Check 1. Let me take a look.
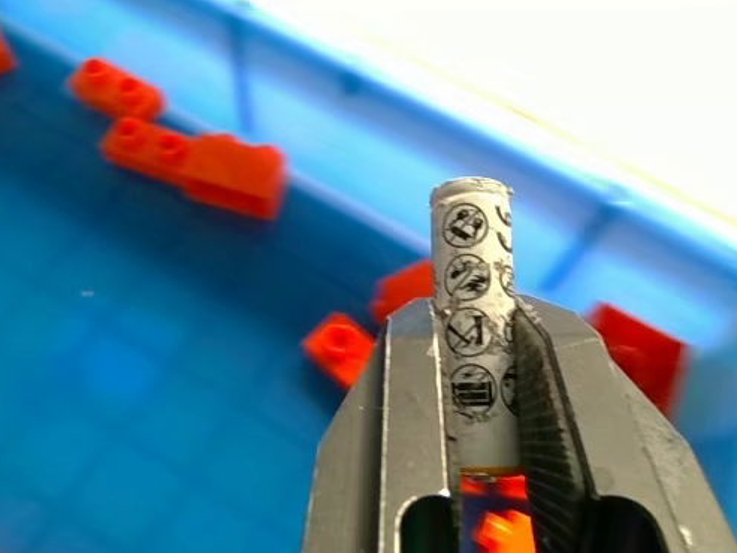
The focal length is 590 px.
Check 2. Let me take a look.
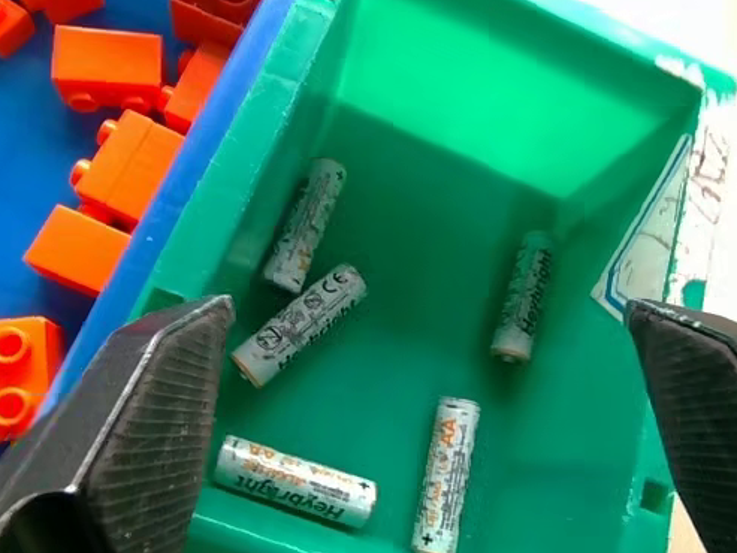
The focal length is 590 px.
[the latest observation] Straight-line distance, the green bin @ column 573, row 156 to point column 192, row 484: 17.2 centimeters.
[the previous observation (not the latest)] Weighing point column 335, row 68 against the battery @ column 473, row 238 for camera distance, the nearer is the battery @ column 473, row 238.
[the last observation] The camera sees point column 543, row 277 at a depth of 20.8 centimeters.
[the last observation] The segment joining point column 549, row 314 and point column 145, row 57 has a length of 15.8 centimeters.
